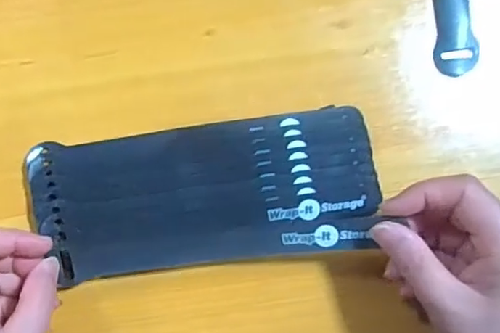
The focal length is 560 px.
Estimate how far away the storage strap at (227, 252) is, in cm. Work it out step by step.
Opposite edges: (60, 263), (406, 218)
Real span ≈ 19.7 cm
Span in pixels = √((406 − 60)² + (263 − 218)²) = 349 px
Distance from the camera = focal length × real span ÷ span in pixels = 560 × 19.7 ÷ 349 = 31.6 cm
